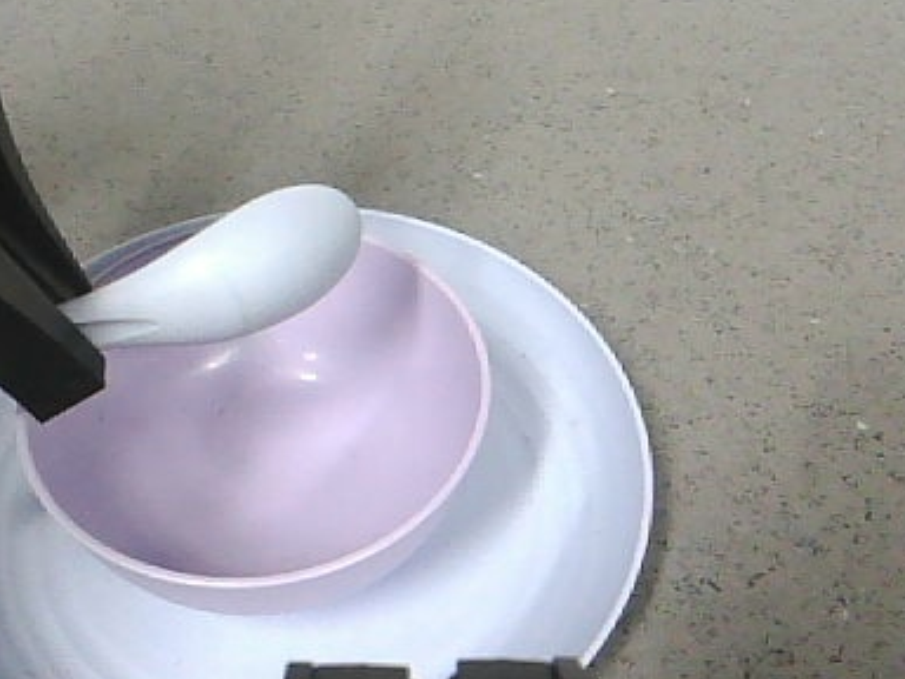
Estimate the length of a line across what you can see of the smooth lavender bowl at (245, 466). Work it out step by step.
Actual size ≈ 12.3 cm
Edge pixels: (78, 537), (486, 364)
Size in the image = sqrt((486 - 78)^2 + (537 - 364)^2) = 443 px
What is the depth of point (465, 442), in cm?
32.9
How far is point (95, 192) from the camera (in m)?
0.477
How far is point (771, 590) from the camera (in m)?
0.364
